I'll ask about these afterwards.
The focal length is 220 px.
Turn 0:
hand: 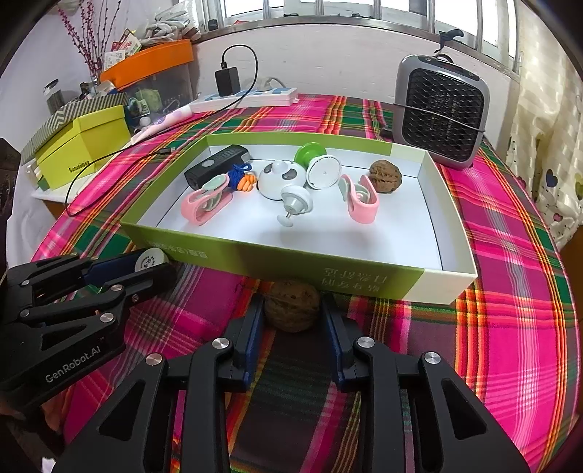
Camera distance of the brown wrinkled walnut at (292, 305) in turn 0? 4.3 in
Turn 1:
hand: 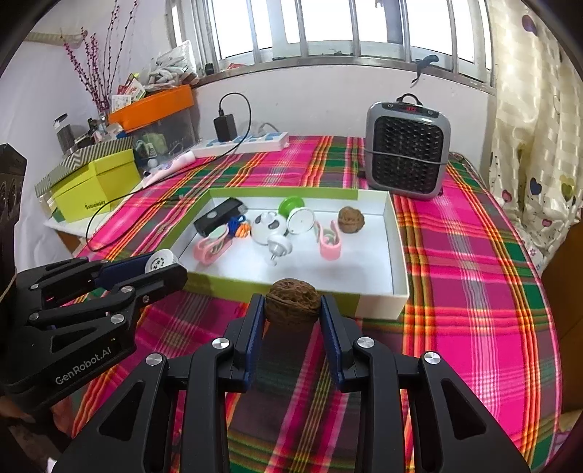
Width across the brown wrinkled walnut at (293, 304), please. 1.1 in
